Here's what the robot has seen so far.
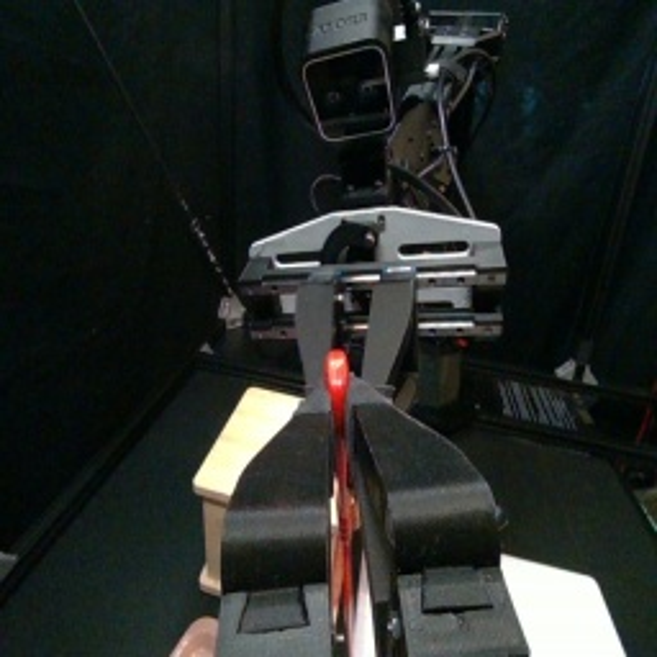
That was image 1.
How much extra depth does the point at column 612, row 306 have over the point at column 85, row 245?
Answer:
302mm
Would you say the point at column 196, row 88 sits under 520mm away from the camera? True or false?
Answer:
false
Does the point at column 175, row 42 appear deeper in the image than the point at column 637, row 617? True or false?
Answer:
true
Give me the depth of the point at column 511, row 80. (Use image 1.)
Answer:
701mm
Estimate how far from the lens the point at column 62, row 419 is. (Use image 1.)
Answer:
465mm
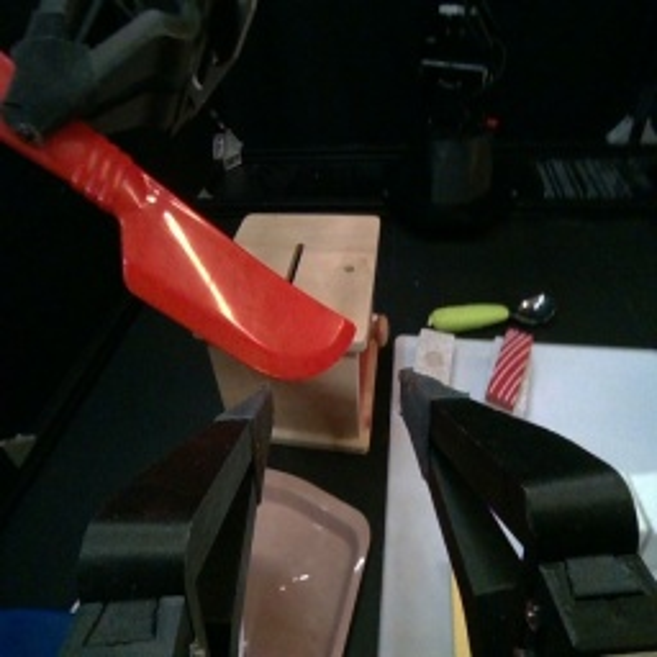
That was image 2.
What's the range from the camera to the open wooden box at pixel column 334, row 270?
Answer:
361mm
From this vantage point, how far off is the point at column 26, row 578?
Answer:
334mm
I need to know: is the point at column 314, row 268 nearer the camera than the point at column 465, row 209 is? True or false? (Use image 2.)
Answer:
true
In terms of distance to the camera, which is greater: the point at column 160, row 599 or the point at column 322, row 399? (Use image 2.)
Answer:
the point at column 322, row 399
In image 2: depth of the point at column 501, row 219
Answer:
581mm
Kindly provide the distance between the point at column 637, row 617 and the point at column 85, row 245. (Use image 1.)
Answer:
699mm
